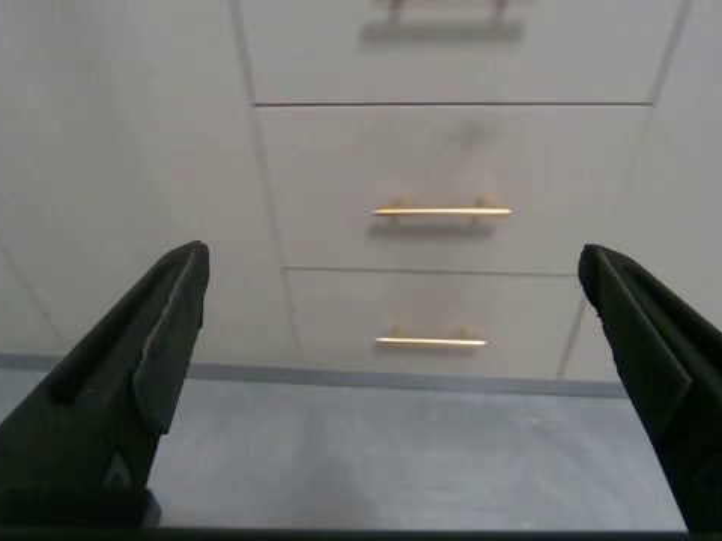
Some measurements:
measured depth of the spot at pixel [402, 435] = 79 cm
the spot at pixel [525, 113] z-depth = 52 cm
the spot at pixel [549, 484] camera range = 70 cm
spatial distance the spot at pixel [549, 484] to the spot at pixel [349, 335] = 37 cm
